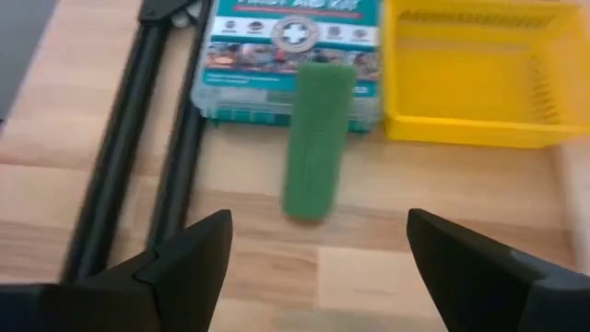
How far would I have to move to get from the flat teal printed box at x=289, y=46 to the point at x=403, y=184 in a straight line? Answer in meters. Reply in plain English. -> That's roughly 0.143 m.
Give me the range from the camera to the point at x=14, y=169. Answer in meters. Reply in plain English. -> I'd say 0.258 m.
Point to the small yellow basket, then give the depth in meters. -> x=470, y=78, 0.267 m
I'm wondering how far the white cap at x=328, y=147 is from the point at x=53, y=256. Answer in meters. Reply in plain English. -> I'd need a view that shows the white cap, and this one doesn't.
